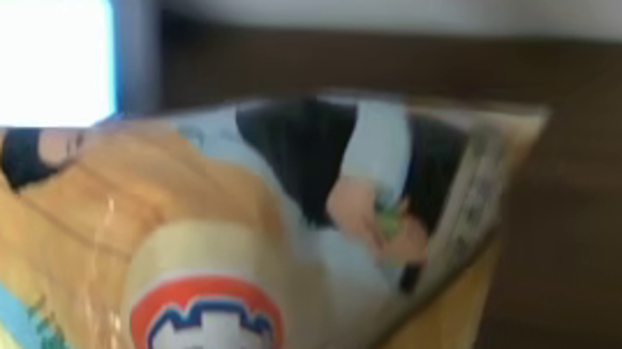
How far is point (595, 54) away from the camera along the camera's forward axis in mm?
305

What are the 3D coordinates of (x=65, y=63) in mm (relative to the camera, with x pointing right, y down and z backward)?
(-69, -31, -206)

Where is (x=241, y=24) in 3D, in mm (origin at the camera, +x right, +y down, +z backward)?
(-29, -59, -303)

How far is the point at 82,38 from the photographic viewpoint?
0.680 feet

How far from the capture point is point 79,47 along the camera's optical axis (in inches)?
8.14

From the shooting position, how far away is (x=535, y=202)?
0.925 feet

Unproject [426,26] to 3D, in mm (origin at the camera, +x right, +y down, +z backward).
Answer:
(42, -55, -297)

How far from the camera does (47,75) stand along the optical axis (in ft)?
0.674

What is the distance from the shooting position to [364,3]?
0.283 metres

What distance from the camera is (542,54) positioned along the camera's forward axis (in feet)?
1.001

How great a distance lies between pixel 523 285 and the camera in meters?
0.269

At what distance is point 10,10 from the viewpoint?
0.210 metres
